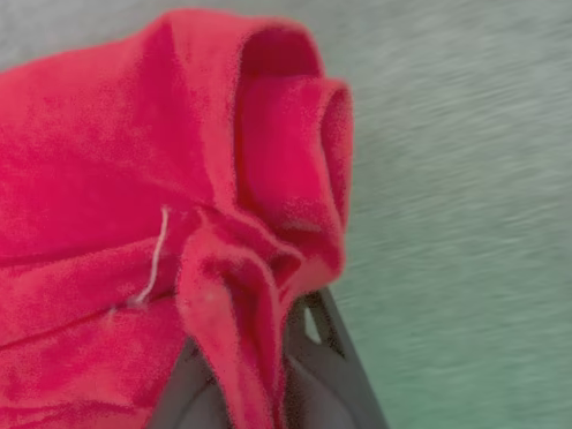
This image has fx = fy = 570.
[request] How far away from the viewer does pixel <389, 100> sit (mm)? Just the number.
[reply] 122
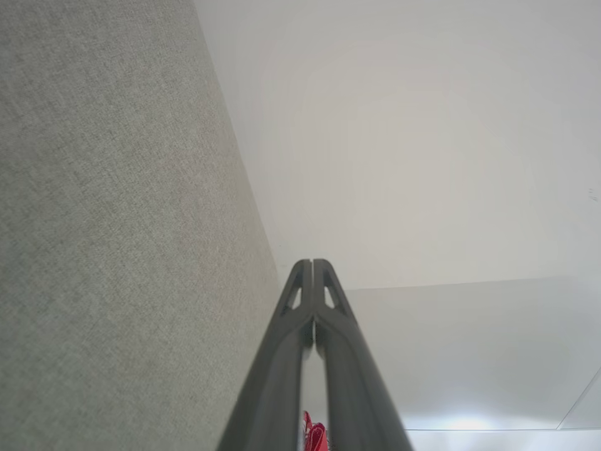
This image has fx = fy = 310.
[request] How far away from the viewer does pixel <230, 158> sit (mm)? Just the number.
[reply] 378
